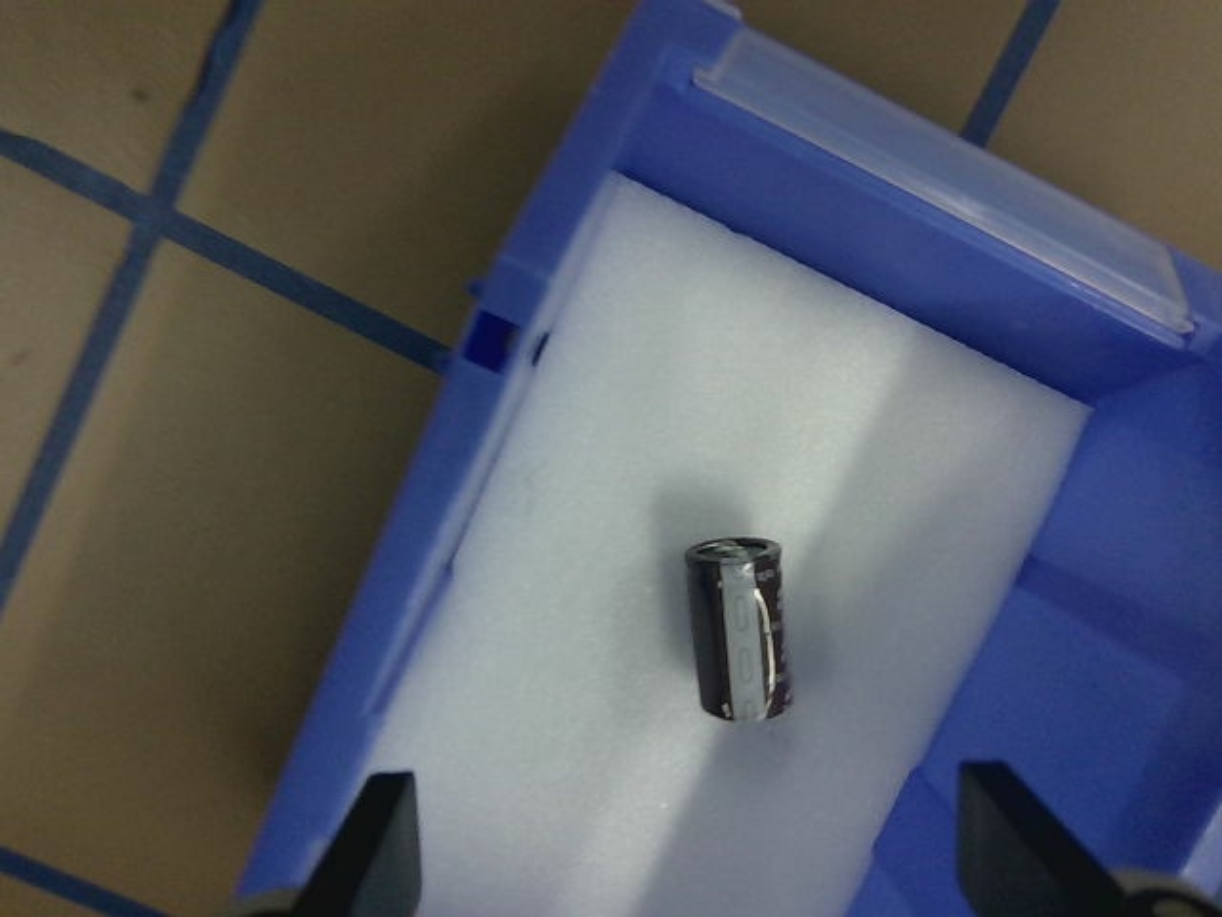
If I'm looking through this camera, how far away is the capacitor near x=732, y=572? 275 millimeters
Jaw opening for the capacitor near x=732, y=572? 29 millimeters
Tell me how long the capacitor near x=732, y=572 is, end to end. 57 millimeters
